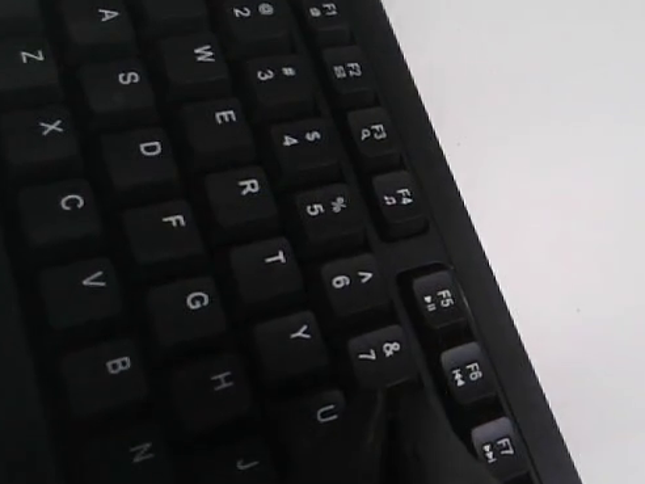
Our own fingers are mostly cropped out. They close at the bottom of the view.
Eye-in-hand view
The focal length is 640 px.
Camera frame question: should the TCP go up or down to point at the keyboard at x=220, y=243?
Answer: Up
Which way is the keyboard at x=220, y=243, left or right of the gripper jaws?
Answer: Left
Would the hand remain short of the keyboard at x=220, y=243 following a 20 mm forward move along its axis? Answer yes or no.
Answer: Yes
